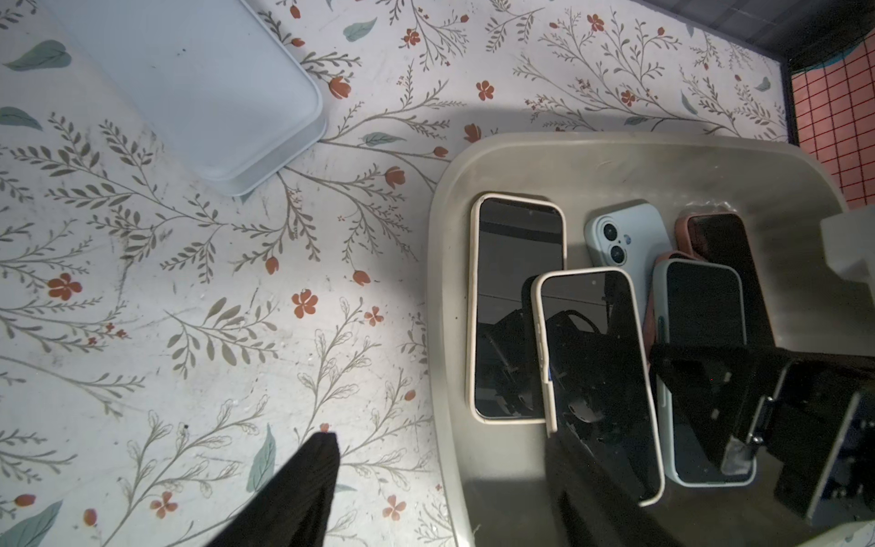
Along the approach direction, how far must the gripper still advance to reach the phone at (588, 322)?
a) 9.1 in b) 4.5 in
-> b)
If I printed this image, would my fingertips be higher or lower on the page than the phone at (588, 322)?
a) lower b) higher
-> a)
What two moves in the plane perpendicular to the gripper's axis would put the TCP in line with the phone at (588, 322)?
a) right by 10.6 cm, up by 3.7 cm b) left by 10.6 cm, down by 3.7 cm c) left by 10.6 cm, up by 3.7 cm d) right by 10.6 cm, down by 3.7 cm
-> d)
